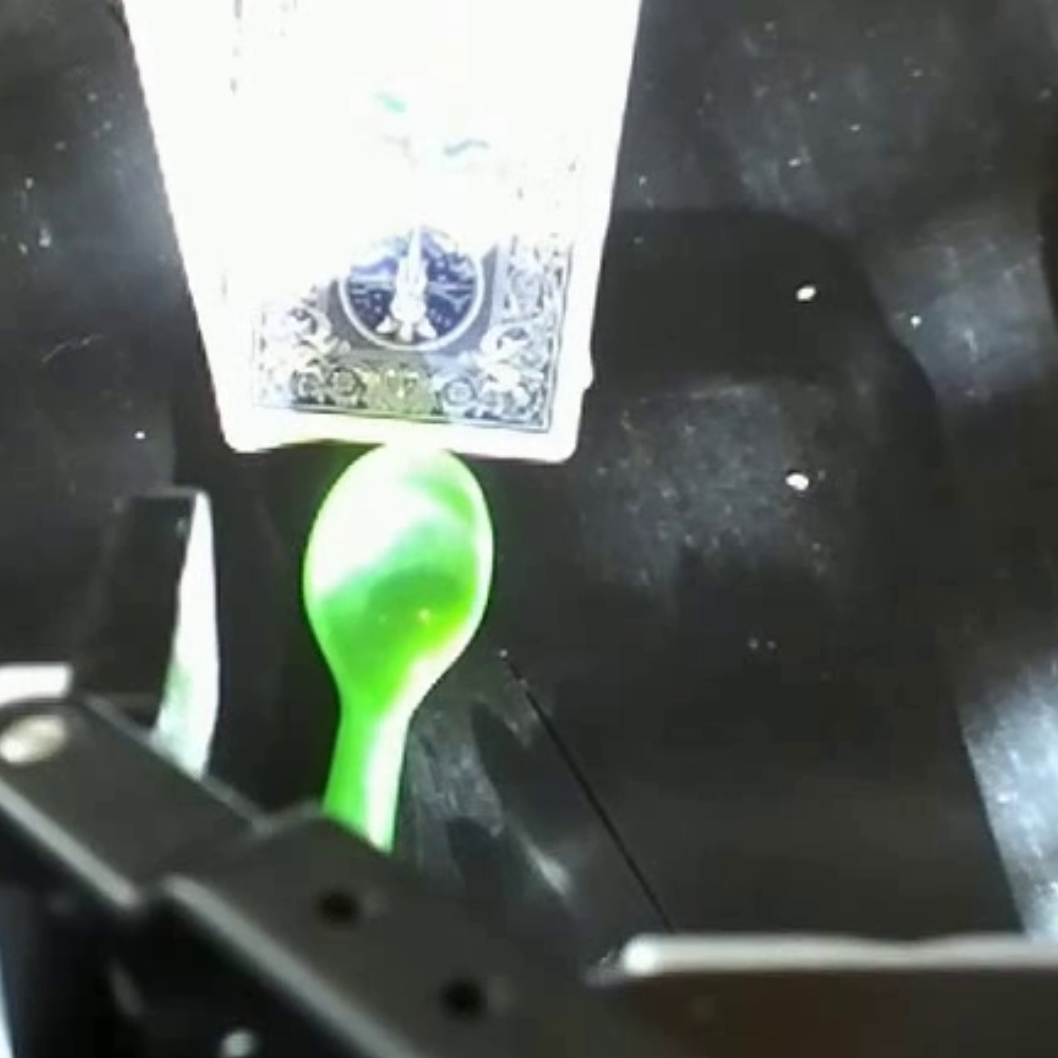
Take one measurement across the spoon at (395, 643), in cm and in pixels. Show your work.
True span ≈ 2.8 cm
Opposite edges: (305, 613), (453, 663)
Apparent span = √((453 - 305)² + (663 - 613)²) = 156 px
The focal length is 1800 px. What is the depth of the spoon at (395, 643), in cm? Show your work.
Distance from the camera = focal length · true span / apparent span = 1800 · 2.8 / 156 = 32.3 cm
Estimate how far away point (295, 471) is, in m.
0.325
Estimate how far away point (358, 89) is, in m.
0.295
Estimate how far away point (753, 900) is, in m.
0.355
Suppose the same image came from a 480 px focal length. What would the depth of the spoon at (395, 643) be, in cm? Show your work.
Distance from the camera = focal length · true span / apparent span = 480 · 2.8 / 156 = 8.6 cm
